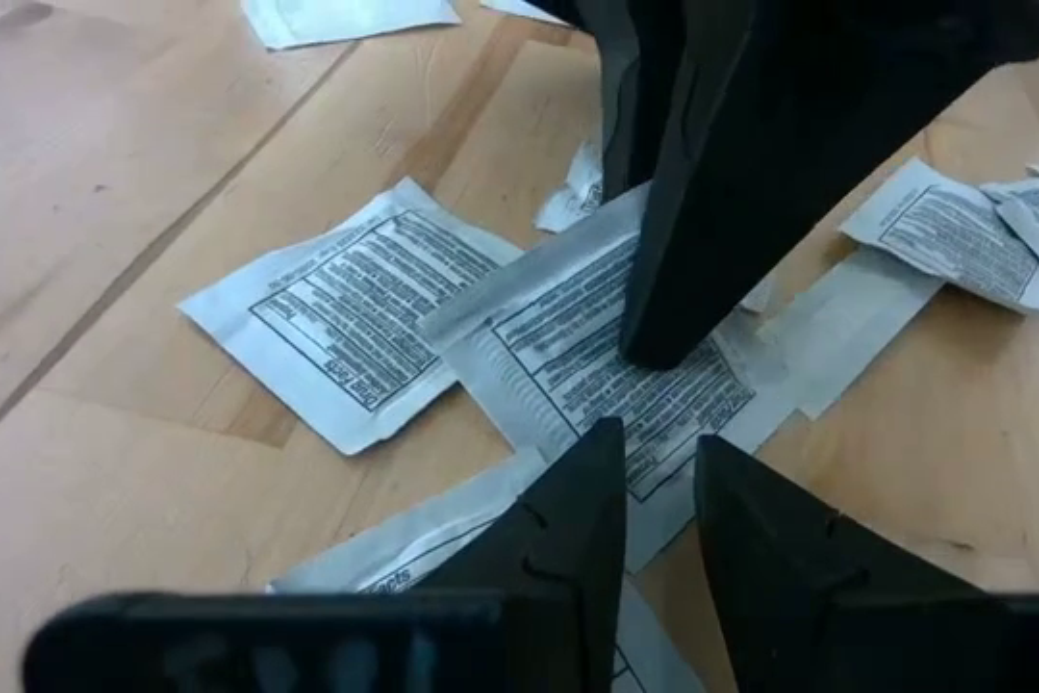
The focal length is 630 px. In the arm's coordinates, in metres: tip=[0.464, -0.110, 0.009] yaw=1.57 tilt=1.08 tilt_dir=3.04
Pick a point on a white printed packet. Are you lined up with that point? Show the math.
White printed packet: pixel (593, 357)
Going straight down, the gripper lands at: (657, 460)
Gap right in the picture ~ -0.012 m
Gap up in the picture ~ 0.020 m
Picture right, in the arm's axes = (cos(yaw), sin(yaw)) = (cos(1.57), sin(1.57)) = (0.001, 1.000)
Picture up, in the arm's axes = (-sin(yaw), cos(yaw)) = (-1.000, 0.001)
Move = gap right * picture right + gap up * picture up = -0.012 * (0.001, 1.000) + 0.020 * (-1.000, 0.001) = (-0.020, -0.012) m
Target = tip + move = (0.464, -0.110) + (-0.020, -0.012) = (0.444, -0.122) m
Length of the move = sqrt((-0.020)**2 + (-0.012)**2) = 0.023 m
Lined up (within 0.02 m)? 0.023 >= 0.02, so no
